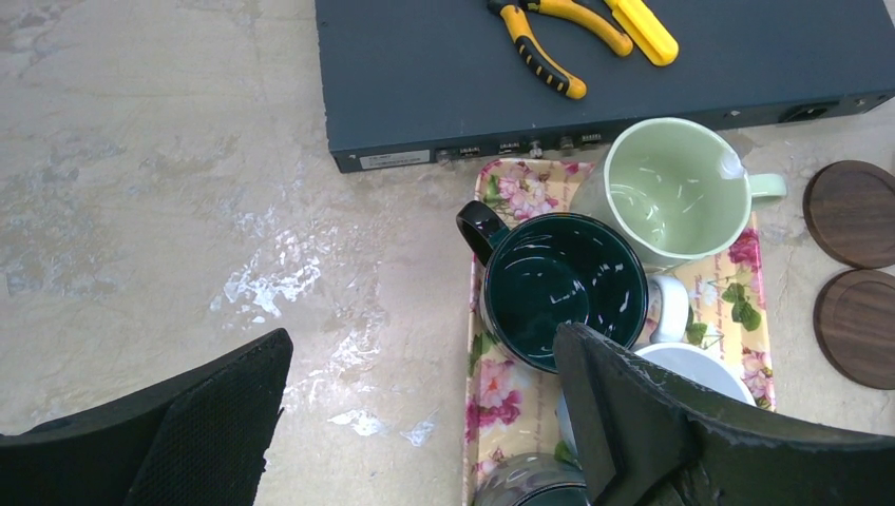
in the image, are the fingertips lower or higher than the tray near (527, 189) lower
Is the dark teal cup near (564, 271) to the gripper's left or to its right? right
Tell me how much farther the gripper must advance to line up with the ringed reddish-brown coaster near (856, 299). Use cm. 12.4 cm
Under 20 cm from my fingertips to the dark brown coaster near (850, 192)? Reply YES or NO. NO
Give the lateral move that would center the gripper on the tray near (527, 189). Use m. right by 0.063 m
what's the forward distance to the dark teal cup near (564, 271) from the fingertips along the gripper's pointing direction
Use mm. 123 mm
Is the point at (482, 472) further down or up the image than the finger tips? down
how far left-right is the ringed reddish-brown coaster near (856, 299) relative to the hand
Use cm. right by 31.3 cm
